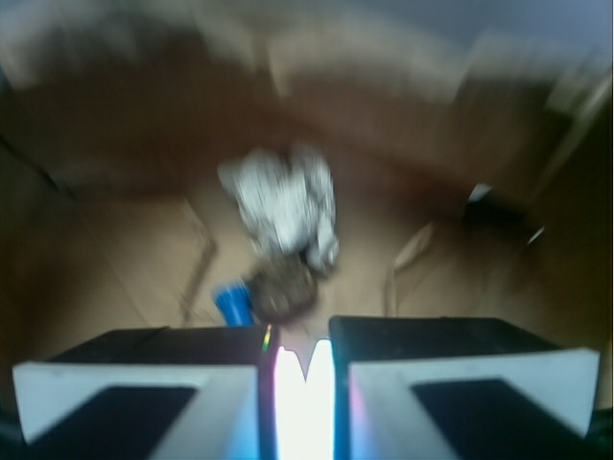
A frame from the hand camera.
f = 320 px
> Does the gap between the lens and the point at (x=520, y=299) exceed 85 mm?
yes
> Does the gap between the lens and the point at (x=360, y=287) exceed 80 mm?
yes
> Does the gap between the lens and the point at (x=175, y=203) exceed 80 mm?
yes
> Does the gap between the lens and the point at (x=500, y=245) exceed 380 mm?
no
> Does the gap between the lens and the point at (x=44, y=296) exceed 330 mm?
no
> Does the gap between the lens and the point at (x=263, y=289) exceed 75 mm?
yes
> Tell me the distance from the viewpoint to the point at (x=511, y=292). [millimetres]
159
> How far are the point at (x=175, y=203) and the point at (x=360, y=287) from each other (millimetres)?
114
